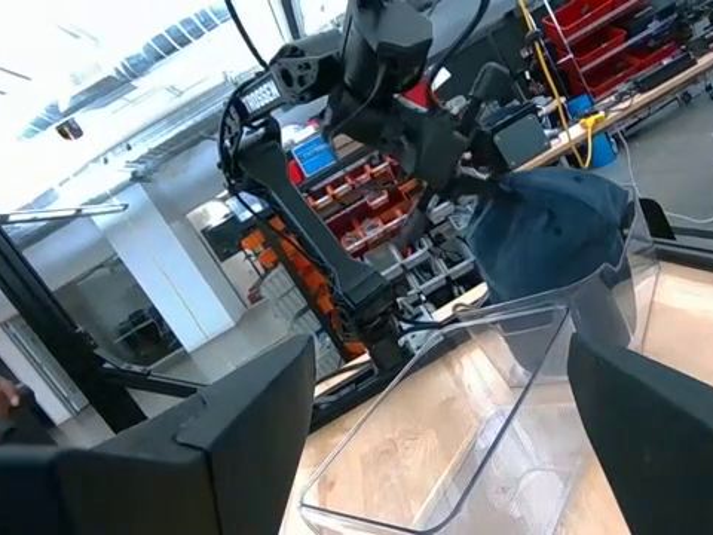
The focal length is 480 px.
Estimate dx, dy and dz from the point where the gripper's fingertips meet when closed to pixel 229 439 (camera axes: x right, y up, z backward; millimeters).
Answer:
(-36, -4, 42)

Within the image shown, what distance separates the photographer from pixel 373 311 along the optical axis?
689 millimetres

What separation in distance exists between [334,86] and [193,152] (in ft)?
16.401

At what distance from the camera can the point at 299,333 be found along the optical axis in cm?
286.6

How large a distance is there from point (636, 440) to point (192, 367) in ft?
18.113

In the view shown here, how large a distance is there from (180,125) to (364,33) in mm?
4784

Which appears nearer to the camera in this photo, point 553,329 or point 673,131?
point 553,329

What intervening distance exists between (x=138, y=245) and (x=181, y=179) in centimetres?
82.0

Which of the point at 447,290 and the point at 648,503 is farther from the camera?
the point at 447,290

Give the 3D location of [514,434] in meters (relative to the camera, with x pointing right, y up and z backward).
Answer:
(0.151, -0.159, -0.445)

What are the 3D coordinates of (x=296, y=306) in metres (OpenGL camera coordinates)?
(-0.344, -0.229, -2.832)

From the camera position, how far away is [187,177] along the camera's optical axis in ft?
16.724

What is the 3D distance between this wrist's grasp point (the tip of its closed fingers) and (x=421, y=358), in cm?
59.2

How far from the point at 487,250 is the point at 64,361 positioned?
57.6cm

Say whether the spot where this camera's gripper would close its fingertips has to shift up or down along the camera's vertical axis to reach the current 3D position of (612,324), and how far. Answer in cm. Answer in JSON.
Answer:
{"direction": "down", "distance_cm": 3.5}

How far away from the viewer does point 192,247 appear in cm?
516.2

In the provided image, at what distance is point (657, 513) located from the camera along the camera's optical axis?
7.2cm

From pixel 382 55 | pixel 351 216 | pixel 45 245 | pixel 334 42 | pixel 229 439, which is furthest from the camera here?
pixel 45 245

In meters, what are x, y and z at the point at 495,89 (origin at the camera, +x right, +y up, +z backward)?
(0.127, 0.162, -0.428)

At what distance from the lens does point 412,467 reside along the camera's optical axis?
0.494 metres

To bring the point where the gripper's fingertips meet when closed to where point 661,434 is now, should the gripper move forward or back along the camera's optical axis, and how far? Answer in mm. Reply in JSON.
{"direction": "back", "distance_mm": 38}

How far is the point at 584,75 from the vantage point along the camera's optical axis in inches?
170.16

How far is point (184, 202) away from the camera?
5.124 metres

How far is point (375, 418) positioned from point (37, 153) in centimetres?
465.9

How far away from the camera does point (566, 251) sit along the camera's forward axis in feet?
1.483

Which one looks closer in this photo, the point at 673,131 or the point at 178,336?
the point at 673,131

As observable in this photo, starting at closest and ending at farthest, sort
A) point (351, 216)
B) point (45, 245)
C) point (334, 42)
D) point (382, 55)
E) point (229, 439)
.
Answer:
point (229, 439), point (382, 55), point (334, 42), point (351, 216), point (45, 245)
